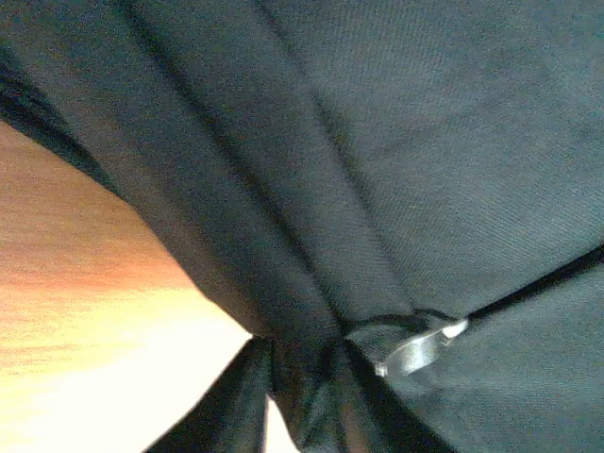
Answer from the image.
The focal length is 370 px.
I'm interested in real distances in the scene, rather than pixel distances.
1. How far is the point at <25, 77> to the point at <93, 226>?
5.0 cm.
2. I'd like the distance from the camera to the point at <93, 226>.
12.7 cm.
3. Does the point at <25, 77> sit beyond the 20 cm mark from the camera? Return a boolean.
False
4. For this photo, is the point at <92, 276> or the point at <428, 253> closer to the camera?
The point at <92, 276>.
